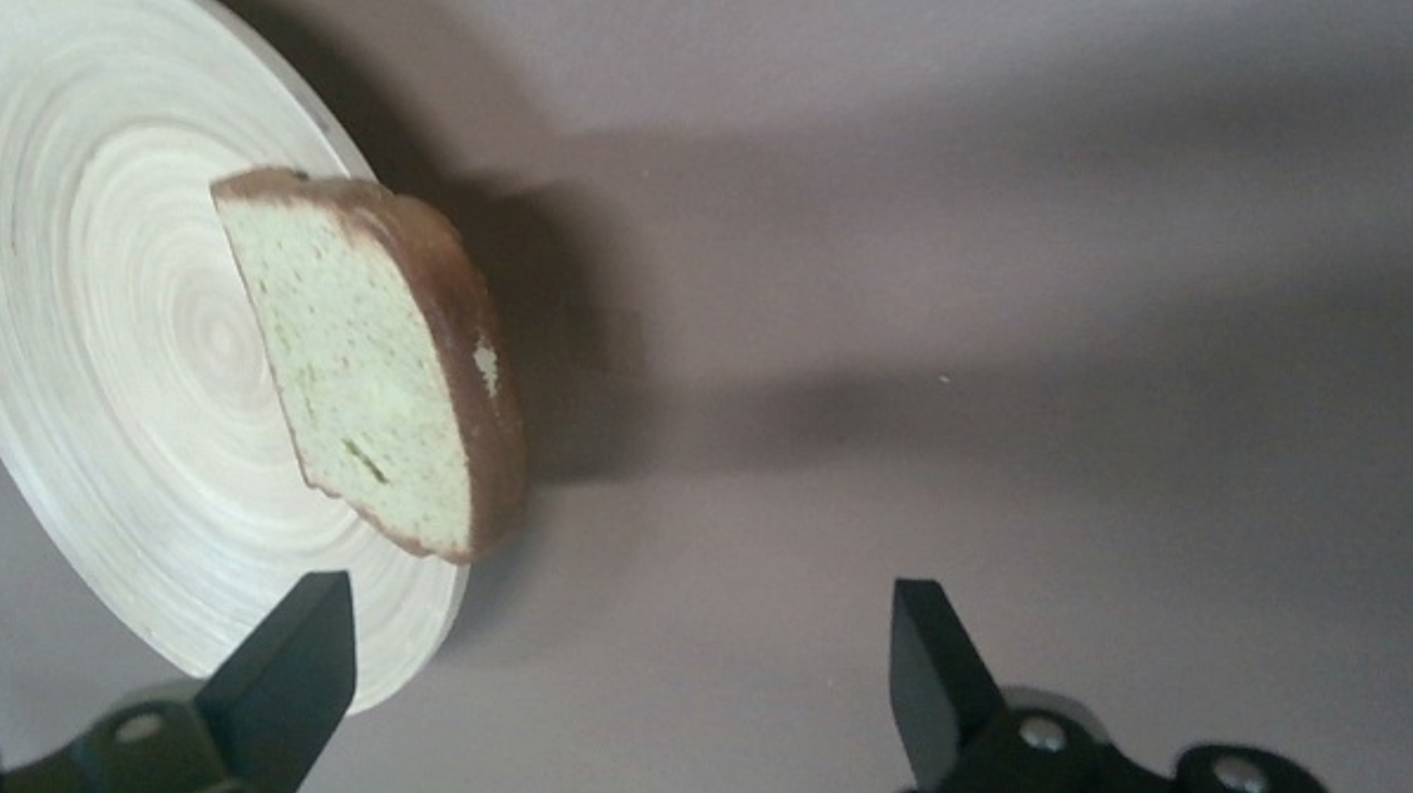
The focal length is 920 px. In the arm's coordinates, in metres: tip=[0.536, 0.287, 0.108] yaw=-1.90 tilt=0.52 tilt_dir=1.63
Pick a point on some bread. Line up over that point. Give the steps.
Bread: at (370, 363)
Going straight down, the gripper lands at: (837, 372)
Error right in the image ≈ -0.119 m
Error up in the image ≈ 0.003 m
Image right, in the arm's axes = (cos(yaw), sin(yaw)) = (cos(-1.90), sin(-1.90)) = (-0.323, -0.946)
Image up, in the arm's axes = (-sin(yaw), cos(yaw)) = (0.946, -0.323)
Move = error right × image right + error up × image up = -0.119 × (-0.323, -0.946) + 0.003 × (0.946, -0.323) = (0.041, 0.112) m
New position = tip + move = (0.536, 0.287) + (0.041, 0.112) = (0.577, 0.399) m
Length of the move = √(0.041² + 0.112²) = 0.119 m
Lined up before moving (within 0.02 m)? 0.119 ≥ 0.02, so no
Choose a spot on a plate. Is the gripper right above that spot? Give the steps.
Plate: at (95, 313)
Going straight down, the gripper lands at: (837, 372)
Error right in the image ≈ -0.325 m
Error up in the image ≈ -0.029 m (measured in the arm's xy plane; from this camera angle, the point appears above the landing spot)
Image right, in the arm's axes = (cos(yaw), sin(yaw)) = (cos(-1.90), sin(-1.90)) = (-0.323, -0.946)
Image up, in the arm's axes = (-sin(yaw), cos(yaw)) = (0.946, -0.323)
Move = error right × image right + error up × image up = -0.325 × (-0.323, -0.946) + (-0.029) × (0.946, -0.323) = (0.078, 0.317) m
New position = tip + move = (0.536, 0.287) + (0.078, 0.317) = (0.614, 0.604) m
Length of the move = √(0.078² + 0.317²) = 0.326 m
Lined up (within 0.02 m)? 0.326 ≥ 0.02, so no
